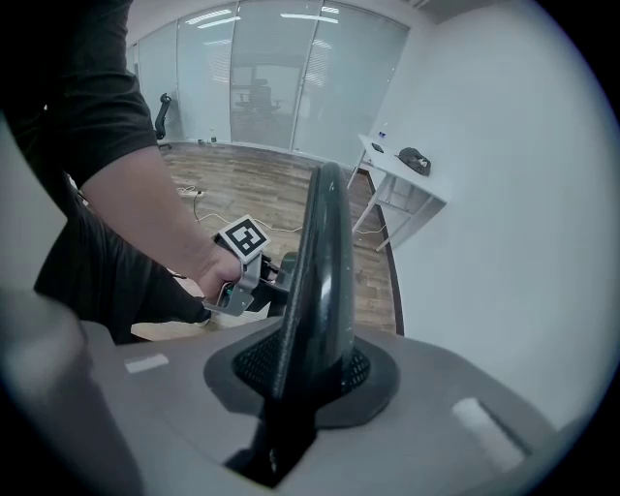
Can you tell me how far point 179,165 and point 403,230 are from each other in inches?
126.88

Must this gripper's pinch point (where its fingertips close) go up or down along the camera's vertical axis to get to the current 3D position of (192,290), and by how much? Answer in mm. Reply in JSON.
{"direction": "down", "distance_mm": 282}

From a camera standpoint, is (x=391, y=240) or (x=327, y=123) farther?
(x=327, y=123)

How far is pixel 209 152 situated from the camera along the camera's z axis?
6.757 feet

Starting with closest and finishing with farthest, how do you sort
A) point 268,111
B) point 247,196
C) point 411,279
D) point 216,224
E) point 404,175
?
point 404,175
point 411,279
point 216,224
point 247,196
point 268,111

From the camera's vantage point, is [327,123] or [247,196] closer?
[247,196]

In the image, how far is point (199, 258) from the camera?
0.189 m

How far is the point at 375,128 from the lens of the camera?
1.703 m

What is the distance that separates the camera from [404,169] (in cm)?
85.9

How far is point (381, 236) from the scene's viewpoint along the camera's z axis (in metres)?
1.534

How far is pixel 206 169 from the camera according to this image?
69.56 inches

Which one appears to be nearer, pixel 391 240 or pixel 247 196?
pixel 391 240

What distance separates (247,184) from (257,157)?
2.603 feet

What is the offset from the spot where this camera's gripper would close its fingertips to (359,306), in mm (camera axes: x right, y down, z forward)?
(436, 429, 956)

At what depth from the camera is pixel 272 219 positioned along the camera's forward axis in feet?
4.602

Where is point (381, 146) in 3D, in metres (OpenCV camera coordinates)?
(0.659, -0.856, 1.049)

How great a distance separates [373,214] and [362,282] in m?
0.967

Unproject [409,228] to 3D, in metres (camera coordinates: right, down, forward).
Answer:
(0.924, -0.152, 1.139)

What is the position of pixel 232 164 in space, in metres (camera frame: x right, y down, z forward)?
(-1.073, -1.207, 1.894)

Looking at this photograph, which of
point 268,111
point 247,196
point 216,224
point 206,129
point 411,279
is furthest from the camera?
point 206,129

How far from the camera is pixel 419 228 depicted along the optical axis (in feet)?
3.322

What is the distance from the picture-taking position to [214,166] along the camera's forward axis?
182.2 cm

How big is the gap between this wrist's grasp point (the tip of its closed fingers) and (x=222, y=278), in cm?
16.0

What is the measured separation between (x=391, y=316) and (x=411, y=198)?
3.126ft

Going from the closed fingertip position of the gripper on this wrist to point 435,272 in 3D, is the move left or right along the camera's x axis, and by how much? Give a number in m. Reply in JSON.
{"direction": "right", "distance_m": 0.888}

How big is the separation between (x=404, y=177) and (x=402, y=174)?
0.034 meters

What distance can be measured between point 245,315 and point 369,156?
1338 millimetres
